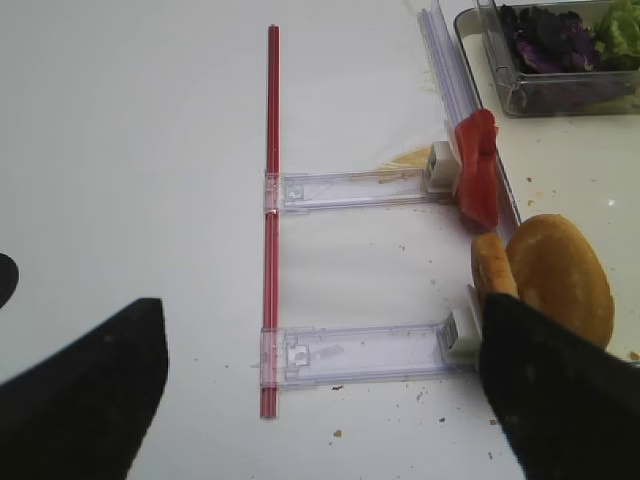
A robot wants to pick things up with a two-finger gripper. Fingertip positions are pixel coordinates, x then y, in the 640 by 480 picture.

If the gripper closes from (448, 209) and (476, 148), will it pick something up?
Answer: No

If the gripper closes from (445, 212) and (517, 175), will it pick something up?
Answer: Yes

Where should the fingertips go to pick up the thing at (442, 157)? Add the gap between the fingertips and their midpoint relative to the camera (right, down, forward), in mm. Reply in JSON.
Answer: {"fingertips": [[407, 148], [512, 162]], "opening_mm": 78, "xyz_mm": [105, -47, 373]}

